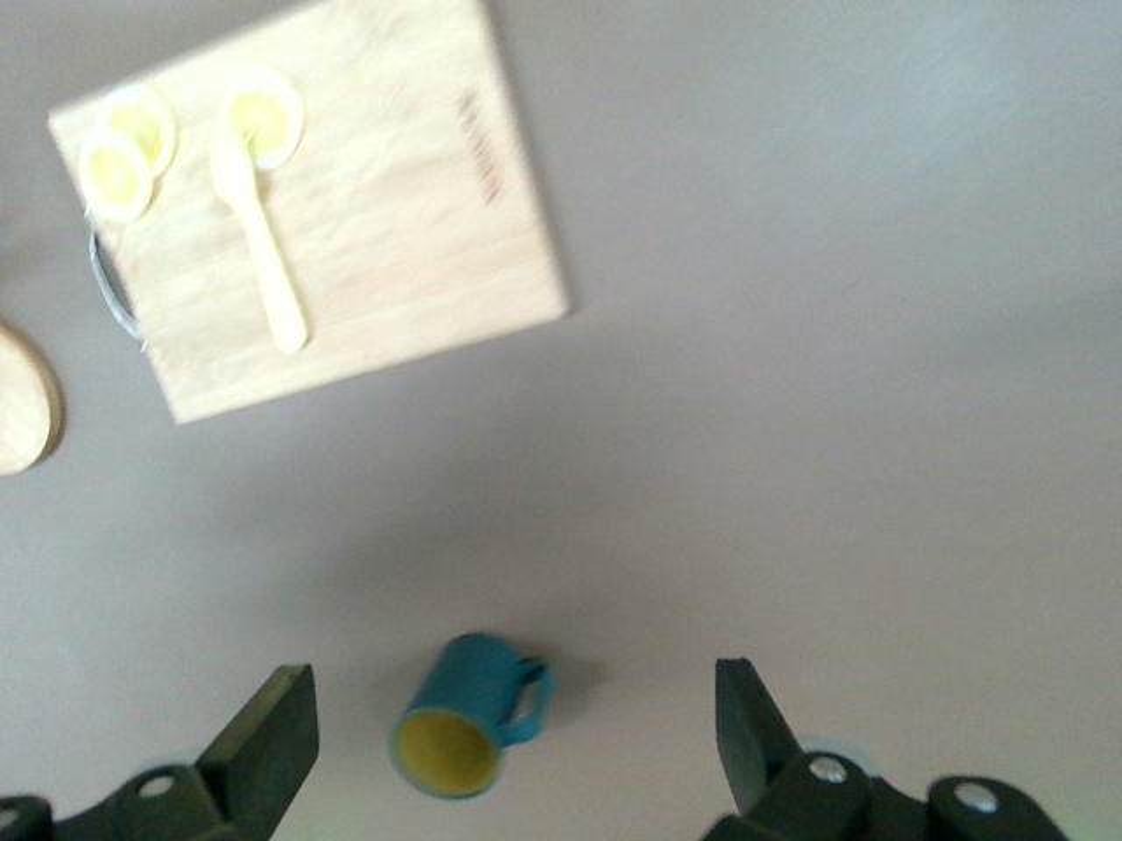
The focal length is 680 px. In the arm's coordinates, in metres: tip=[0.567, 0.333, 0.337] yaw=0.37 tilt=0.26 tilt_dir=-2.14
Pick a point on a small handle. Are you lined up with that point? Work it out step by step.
Small handle: pixel (519, 731)
Spot straight below the gripper: (647, 380)
Offset right in the picture ≈ -0.077 m
Offset up in the picture ≈ -0.243 m
Picture right, in the arm's axes = (cos(yaw), sin(yaw)) = (cos(0.37), sin(0.37)) = (0.932, 0.362)
Picture up, in the arm's axes = (-sin(yaw), cos(yaw)) = (-0.362, 0.932)
Move = offset right × picture right + offset up × picture up = -0.077 × (0.932, 0.362) + (-0.243) × (-0.362, 0.932) = (0.016, -0.254) m
Target = tip + move = (0.567, 0.333) + (0.016, -0.254) = (0.583, 0.079) m
Distance to move = √(0.016² + (-0.254)²) = 0.255 m
Lined up (within 0.02 m)? 0.255 ≥ 0.02, so no
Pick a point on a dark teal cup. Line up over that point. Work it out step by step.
Dark teal cup: pixel (458, 726)
Spot straight below the gripper: (647, 380)
Offset right in the picture ≈ -0.127 m
Offset up in the picture ≈ -0.253 m
Picture right, in the arm's axes = (cos(yaw), sin(yaw)) = (cos(0.37), sin(0.37)) = (0.932, 0.362)
Picture up, in the arm's axes = (-sin(yaw), cos(yaw)) = (-0.362, 0.932)
Move = offset right × picture right + offset up × picture up = -0.127 × (0.932, 0.362) + (-0.253) × (-0.362, 0.932) = (-0.027, -0.282) m
Target = tip + move = (0.567, 0.333) + (-0.027, -0.282) = (0.540, 0.051) m
Distance to move = √((-0.027)² + (-0.282)²) = 0.283 m
Lined up before moving (within 0.02 m)? 0.283 ≥ 0.02, so no
